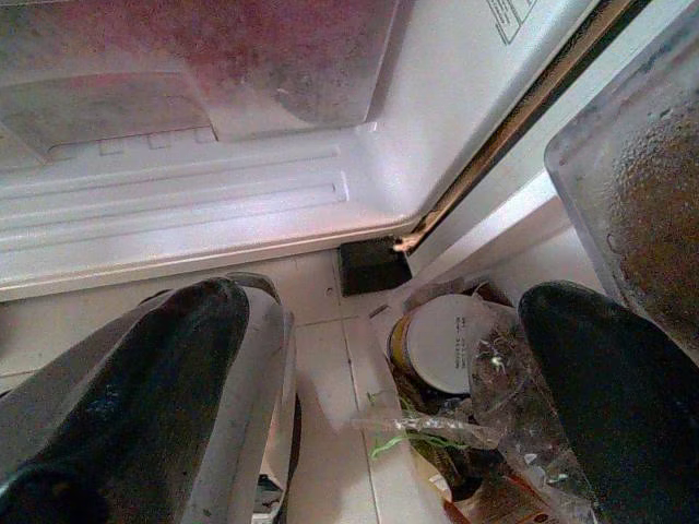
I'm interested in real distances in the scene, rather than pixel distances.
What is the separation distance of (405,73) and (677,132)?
272 millimetres

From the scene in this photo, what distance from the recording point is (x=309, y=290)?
1.869 feet

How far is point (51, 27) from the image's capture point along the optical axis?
0.310 metres

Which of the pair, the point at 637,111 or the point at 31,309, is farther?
the point at 31,309

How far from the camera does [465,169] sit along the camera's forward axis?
312 mm

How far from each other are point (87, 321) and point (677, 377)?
0.587 m

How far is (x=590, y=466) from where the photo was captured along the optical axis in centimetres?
8.0

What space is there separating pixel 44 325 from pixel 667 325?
606 millimetres

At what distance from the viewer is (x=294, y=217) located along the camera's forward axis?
49.5cm

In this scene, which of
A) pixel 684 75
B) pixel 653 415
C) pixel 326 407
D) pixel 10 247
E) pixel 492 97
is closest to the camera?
pixel 653 415

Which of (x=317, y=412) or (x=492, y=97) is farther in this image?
(x=317, y=412)

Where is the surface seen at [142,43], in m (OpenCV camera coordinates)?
(-0.161, -0.167, 0.340)

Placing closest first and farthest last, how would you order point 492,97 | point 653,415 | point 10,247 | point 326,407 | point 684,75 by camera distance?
point 653,415, point 684,75, point 492,97, point 10,247, point 326,407

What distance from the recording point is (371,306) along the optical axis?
570 mm

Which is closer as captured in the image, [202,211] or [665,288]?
[665,288]

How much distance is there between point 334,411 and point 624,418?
508mm

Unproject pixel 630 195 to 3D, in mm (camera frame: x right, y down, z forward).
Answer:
(70, -15, 109)

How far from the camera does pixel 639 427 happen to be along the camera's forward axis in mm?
68

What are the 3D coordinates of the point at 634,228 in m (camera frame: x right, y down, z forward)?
(0.071, -0.007, 0.109)

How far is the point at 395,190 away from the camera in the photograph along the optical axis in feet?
1.466

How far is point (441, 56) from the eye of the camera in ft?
0.925

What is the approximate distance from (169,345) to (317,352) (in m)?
0.504

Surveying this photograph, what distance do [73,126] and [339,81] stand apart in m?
0.264
